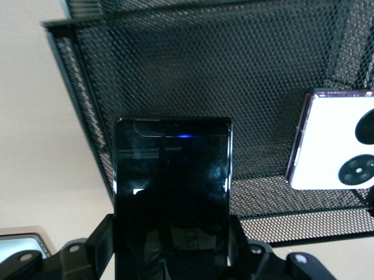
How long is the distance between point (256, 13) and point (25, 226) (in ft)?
1.593

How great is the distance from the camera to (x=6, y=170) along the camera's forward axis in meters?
0.333

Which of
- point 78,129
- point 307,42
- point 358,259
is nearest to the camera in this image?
point 307,42

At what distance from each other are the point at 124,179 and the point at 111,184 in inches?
1.57

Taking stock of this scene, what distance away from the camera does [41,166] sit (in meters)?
0.332

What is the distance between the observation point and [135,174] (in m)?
0.138

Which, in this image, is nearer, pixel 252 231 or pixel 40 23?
pixel 252 231

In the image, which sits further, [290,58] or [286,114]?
[286,114]

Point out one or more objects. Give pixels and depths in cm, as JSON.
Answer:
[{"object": "lilac flip phone", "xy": [333, 145], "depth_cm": 17.0}, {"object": "slim black phone", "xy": [172, 193], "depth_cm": 13.8}]

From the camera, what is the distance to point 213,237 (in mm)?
139

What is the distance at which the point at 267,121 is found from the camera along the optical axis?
31.2 centimetres

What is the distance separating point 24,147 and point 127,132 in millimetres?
266

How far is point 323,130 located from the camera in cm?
16.5

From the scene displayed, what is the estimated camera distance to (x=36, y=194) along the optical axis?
1.173 ft

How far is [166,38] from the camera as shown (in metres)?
0.253

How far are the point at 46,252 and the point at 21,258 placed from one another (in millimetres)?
403

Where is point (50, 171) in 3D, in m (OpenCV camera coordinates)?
(-0.207, 0.046, 0.337)

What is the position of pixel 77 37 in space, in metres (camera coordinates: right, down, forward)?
(-0.063, -0.059, 0.128)
